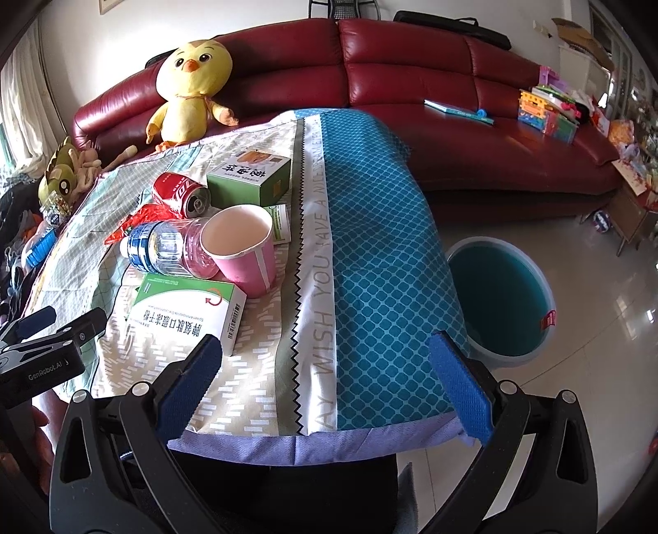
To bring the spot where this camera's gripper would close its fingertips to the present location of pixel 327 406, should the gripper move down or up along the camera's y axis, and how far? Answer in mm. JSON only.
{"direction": "down", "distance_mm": 84}

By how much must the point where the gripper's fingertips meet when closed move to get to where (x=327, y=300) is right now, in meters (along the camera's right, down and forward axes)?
(0.001, 0.000, 0.134)

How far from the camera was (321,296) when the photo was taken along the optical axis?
0.865ft

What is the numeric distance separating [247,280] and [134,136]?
4.198ft

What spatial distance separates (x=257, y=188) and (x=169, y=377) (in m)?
0.284

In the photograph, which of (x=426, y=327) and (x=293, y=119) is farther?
(x=293, y=119)

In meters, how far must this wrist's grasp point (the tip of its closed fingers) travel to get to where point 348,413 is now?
0.106

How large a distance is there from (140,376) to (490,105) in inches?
65.84

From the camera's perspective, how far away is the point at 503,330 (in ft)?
1.394

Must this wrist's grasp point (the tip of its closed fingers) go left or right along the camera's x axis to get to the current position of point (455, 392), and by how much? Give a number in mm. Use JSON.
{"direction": "right", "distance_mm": 48}

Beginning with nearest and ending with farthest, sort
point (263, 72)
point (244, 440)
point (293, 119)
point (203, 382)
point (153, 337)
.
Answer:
1. point (203, 382)
2. point (244, 440)
3. point (153, 337)
4. point (293, 119)
5. point (263, 72)

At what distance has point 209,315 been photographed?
0.748 feet

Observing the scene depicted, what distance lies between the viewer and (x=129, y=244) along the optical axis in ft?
0.772

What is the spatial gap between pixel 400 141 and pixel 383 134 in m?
0.179

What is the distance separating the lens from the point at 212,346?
0.098m

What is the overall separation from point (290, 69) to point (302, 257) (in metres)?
1.083

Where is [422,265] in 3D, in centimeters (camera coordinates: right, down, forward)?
(11.3, 0.1, 27.8)

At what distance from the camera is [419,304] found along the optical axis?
251 millimetres

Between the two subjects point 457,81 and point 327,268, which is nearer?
point 327,268

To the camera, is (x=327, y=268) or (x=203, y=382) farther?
(x=327, y=268)

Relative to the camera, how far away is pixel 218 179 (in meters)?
0.323

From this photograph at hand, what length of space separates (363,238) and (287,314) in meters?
0.137

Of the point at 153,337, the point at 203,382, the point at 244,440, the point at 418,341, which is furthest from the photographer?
the point at 153,337

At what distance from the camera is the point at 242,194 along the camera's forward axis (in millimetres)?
328

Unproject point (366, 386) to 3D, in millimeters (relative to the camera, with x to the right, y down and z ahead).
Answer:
(37, 109, 207)

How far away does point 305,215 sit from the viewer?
0.351 m

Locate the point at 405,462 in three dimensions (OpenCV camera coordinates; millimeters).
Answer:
(218, 536, 502)
